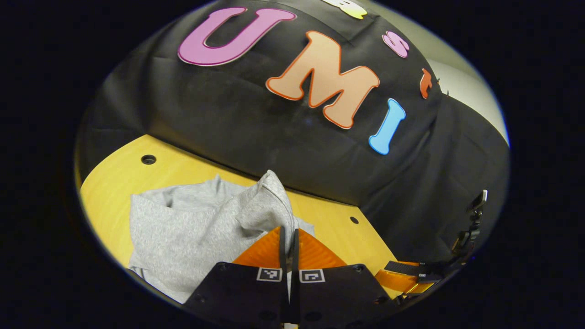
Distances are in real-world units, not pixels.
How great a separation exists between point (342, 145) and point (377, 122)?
17.8 cm

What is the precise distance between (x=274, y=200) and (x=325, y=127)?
36.9cm

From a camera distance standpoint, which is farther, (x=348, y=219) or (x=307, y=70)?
(x=348, y=219)

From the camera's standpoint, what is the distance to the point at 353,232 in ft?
1.583

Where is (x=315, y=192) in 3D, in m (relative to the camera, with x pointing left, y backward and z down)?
(-0.089, -0.566, 0.108)

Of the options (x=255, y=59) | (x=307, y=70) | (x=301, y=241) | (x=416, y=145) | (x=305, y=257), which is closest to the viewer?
(x=305, y=257)

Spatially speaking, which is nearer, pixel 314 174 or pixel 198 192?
pixel 198 192

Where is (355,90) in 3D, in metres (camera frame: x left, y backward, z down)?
(-0.203, -0.384, -0.289)

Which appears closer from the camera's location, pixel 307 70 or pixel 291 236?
pixel 291 236

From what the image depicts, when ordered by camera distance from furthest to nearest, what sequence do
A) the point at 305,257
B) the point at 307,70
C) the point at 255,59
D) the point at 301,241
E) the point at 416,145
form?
the point at 416,145
the point at 307,70
the point at 255,59
the point at 301,241
the point at 305,257

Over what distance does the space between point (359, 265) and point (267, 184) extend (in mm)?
129

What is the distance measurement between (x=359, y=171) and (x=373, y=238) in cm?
34.4

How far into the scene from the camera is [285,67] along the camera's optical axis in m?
0.310

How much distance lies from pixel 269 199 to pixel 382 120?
0.525 meters

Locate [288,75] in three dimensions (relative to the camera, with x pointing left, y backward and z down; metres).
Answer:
(0.014, -0.325, -0.289)

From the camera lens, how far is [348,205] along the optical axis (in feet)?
2.186

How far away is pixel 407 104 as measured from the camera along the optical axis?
1.350ft

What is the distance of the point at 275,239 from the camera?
108mm

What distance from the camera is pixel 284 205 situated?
146 mm

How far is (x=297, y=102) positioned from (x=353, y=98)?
19.3 centimetres

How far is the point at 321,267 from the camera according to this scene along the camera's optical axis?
0.233 feet

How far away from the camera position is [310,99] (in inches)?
15.08

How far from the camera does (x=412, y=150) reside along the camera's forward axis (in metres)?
0.479
